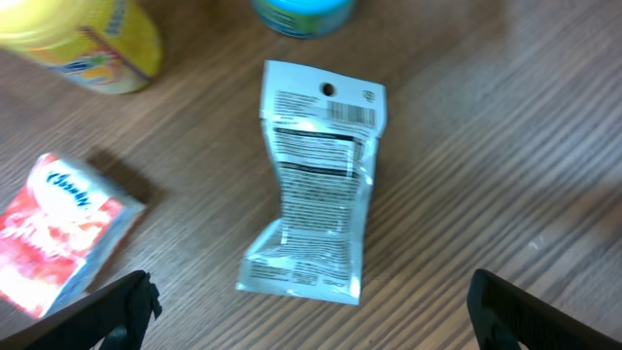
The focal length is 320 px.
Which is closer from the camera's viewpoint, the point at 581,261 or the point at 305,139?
the point at 305,139

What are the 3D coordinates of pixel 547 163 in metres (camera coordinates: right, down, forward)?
(0.169, -0.009, 0.223)

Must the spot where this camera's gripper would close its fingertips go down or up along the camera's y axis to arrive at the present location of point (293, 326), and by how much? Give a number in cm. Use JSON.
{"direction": "down", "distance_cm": 6.4}

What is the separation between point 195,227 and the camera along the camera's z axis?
200 mm

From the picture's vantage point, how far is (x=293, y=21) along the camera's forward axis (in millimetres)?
188

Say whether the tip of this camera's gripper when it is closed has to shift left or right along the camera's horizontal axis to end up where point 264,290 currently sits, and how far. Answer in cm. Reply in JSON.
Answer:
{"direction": "left", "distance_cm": 2.6}

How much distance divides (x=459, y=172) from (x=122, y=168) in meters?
0.221

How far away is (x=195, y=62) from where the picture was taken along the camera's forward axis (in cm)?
20.2

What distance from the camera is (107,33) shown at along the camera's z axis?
141mm

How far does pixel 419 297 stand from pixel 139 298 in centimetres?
18.0

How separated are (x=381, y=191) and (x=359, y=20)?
116 mm

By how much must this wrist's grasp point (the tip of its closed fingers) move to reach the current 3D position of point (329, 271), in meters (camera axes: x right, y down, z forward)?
(0.012, 0.024, 0.096)

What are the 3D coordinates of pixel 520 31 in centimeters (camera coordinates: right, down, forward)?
(15.0, -10.4, 22.4)

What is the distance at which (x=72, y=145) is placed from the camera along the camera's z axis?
194 mm

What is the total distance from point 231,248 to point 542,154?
0.226m

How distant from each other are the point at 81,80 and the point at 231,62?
3.29 inches

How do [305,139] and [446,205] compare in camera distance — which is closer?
[305,139]

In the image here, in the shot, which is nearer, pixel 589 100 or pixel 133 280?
pixel 133 280

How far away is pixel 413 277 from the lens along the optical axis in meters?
0.212

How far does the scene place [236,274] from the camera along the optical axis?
0.201 m

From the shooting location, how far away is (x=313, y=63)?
0.209m

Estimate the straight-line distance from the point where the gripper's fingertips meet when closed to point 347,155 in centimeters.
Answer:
10.7

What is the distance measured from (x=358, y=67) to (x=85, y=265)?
20.0 centimetres

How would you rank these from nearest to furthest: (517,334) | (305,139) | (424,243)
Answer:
1. (517,334)
2. (305,139)
3. (424,243)

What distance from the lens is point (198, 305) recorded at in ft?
0.651

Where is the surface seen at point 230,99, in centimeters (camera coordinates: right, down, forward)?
(-5.2, -4.9, 20.4)

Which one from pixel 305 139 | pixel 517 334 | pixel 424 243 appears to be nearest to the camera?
pixel 517 334
